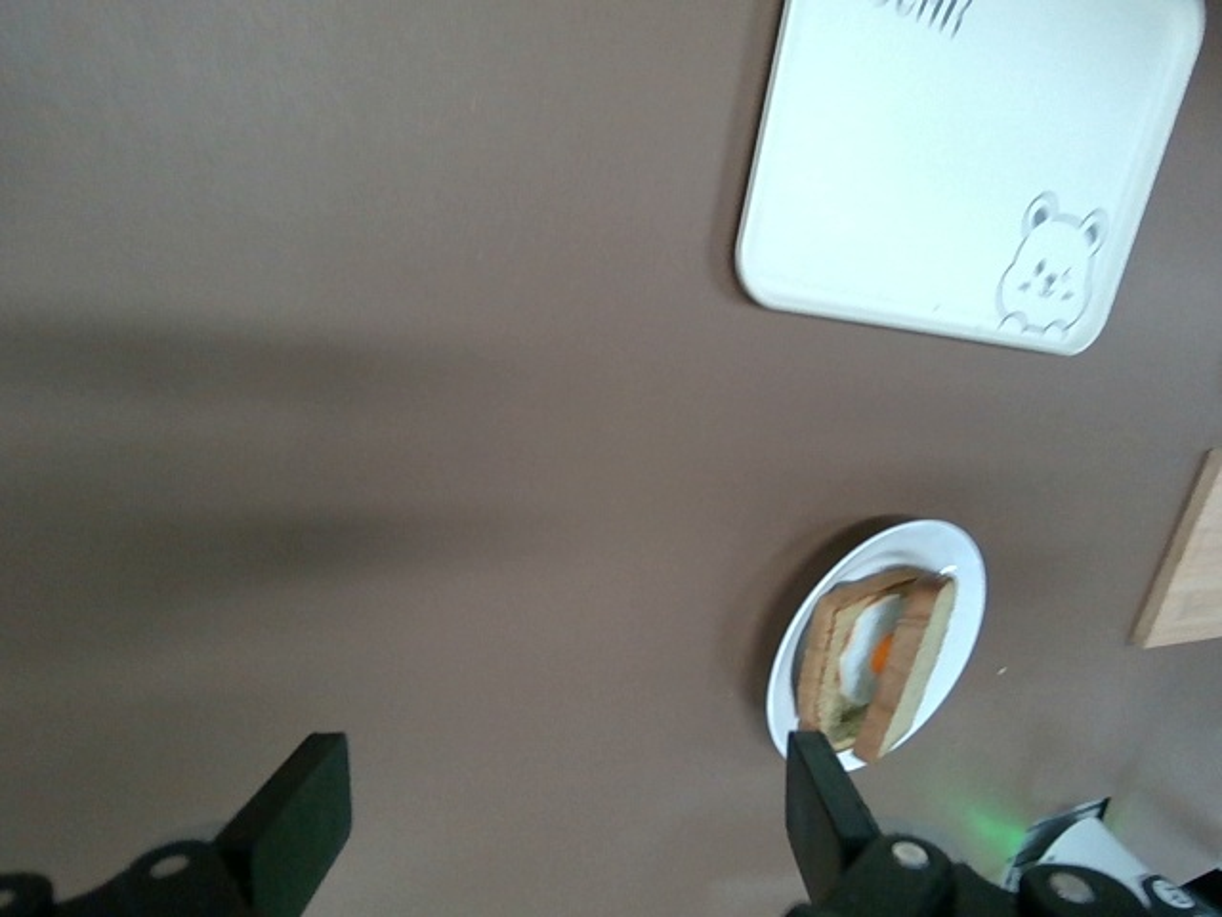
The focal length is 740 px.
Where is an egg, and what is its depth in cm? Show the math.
Pixel: (863, 658)
Edges: (848, 699), (884, 597)
Size in the image = √((884 − 848)² + (699 − 597)²) = 108 px
Real size ≈ 8.3 cm
Distance from the camera = focal length × real size / size in the image = 740 × 8.3 / 108 = 56.9 cm
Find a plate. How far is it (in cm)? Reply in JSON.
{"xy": [936, 545], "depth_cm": 56.8}
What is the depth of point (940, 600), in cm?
52.1
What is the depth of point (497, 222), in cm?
36.1
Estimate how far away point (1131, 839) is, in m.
1.051
